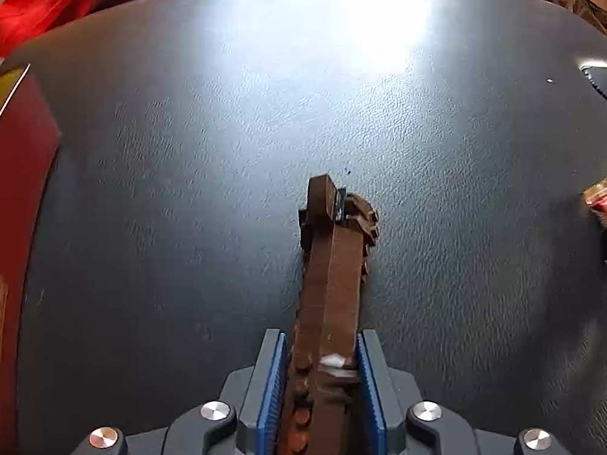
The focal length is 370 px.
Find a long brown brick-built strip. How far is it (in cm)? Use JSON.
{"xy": [339, 225], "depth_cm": 13.3}
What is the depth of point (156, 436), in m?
0.072
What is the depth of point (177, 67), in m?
0.230
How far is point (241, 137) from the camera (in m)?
0.191
